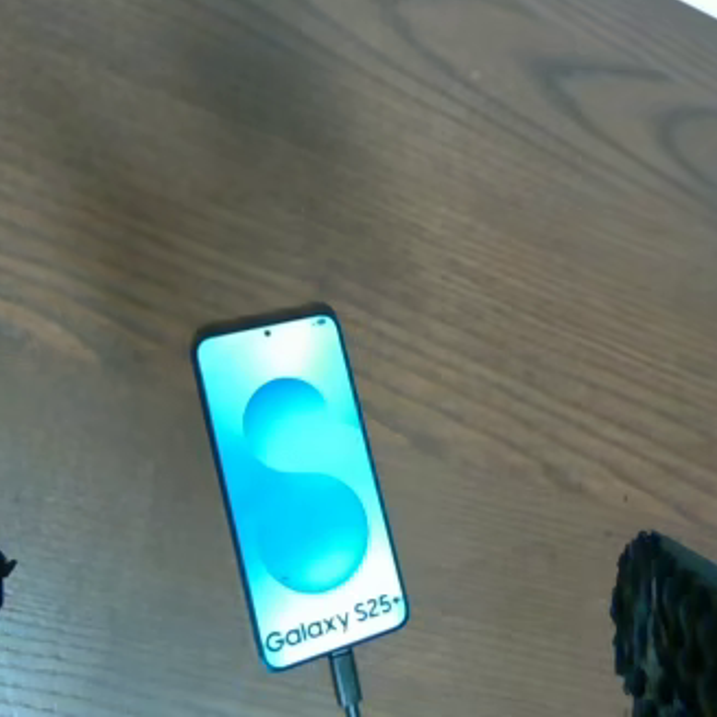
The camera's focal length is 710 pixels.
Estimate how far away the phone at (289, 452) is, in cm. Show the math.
True span: about 16.2 cm
Edge pixels: (256, 315), (338, 648)
Apparent span = sqrt((338 - 256)^2 + (648 - 315)^2) = 343 px
Distance from the camera = focal length * true span / apparent span = 710 * 16.2 / 343 = 33.5 cm
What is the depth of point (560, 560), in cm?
38.0
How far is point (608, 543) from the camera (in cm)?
39.0
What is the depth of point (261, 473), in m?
0.332
